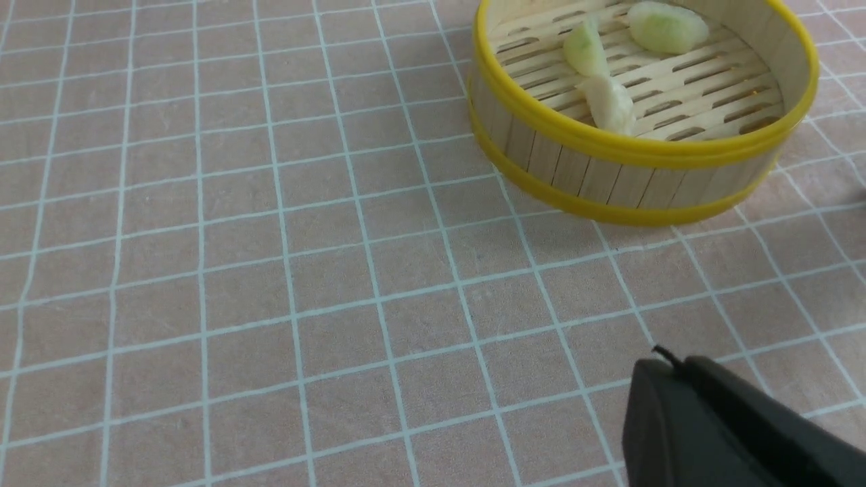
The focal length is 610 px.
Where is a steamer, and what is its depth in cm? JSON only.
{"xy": [643, 182], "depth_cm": 35.7}
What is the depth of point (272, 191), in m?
0.396
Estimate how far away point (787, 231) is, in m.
0.395
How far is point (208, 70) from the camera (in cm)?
46.0
